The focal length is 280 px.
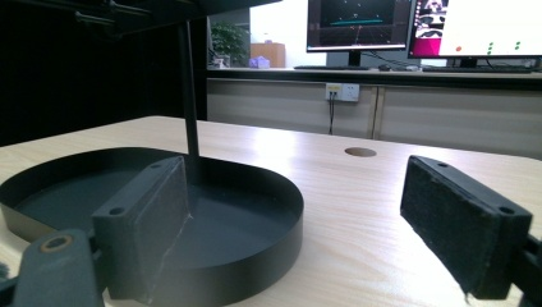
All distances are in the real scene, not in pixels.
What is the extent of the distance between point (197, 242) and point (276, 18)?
2.346 m

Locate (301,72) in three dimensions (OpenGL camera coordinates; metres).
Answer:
(0.158, 0.418, -1.437)

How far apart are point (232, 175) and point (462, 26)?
162.9cm

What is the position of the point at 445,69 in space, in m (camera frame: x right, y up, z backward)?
(0.852, 0.407, -1.344)

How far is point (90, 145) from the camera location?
495mm

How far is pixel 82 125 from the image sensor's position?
1057 mm

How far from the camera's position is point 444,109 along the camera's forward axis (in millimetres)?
1229

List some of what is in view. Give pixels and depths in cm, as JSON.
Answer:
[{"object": "tray", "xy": [269, 255], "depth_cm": 16.7}]

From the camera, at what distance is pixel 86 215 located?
256 mm

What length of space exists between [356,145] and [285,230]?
12.00 inches

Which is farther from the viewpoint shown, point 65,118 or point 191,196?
point 65,118

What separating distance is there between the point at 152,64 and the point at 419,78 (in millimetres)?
1218

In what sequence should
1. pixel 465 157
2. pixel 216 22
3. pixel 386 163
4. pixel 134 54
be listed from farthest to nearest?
pixel 216 22, pixel 134 54, pixel 465 157, pixel 386 163

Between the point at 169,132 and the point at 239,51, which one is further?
the point at 239,51

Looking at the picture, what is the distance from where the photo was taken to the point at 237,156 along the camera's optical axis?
0.437 meters

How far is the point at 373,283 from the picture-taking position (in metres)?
0.180

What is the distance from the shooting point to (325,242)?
222 mm

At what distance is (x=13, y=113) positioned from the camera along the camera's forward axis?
0.861 m
